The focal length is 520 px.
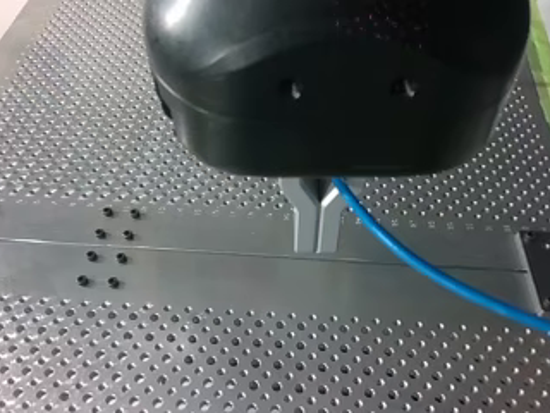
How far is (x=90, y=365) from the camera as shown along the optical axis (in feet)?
1.51

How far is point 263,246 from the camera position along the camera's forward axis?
548 millimetres

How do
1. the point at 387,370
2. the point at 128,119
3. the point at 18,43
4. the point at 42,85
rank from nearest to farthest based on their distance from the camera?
the point at 387,370 → the point at 128,119 → the point at 42,85 → the point at 18,43

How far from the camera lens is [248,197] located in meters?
0.60

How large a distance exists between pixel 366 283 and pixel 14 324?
338 mm

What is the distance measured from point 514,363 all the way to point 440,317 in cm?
7.3

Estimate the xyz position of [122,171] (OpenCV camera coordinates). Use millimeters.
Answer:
(-180, -42, 622)

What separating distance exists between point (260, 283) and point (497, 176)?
1.041 ft

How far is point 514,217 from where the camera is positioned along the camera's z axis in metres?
0.58

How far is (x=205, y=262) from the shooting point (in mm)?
534

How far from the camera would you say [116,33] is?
2.683ft

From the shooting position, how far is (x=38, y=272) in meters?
0.52

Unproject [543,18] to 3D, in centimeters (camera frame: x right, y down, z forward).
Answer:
(44.0, -30.7, 86.6)

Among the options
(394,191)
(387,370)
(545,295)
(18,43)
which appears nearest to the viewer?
(387,370)

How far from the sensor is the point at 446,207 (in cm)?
58.8

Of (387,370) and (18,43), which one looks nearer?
(387,370)

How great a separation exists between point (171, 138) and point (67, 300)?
0.805 ft

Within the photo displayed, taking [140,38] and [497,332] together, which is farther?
[140,38]

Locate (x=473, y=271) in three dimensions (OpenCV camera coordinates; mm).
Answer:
(202, 66, 532)

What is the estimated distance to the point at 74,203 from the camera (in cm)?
58.6

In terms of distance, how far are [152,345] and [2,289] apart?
0.17 meters

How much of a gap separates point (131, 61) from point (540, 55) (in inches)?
23.91

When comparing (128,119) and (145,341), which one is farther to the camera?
(128,119)
